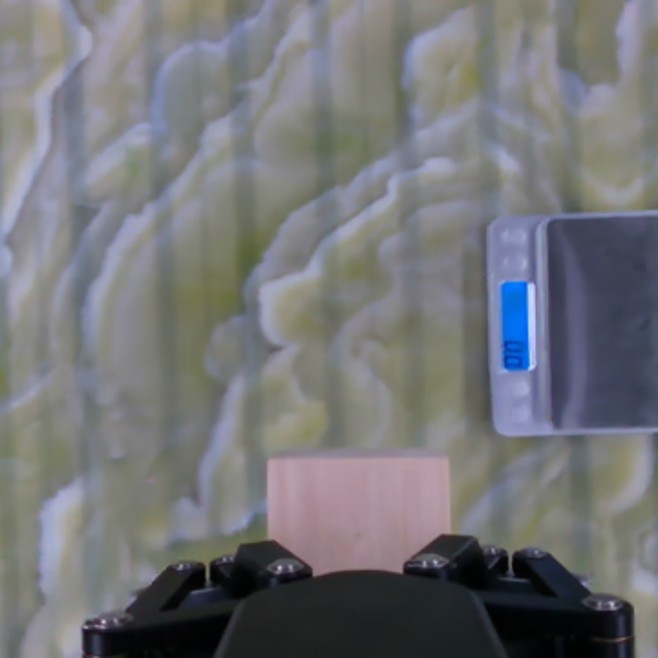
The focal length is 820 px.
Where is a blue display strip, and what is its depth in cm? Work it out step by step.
Pixel: (516, 291)
Opposite edges: (517, 282), (517, 370)
Size in the image = 370 - 282 = 88 px
Actual size ≈ 4.2 cm
Distance from the camera = focal length × actual size / size in the image = 820 × 4.2 / 88 = 39.1 cm
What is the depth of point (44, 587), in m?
0.406
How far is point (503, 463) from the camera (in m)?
0.410
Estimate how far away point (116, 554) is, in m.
0.406
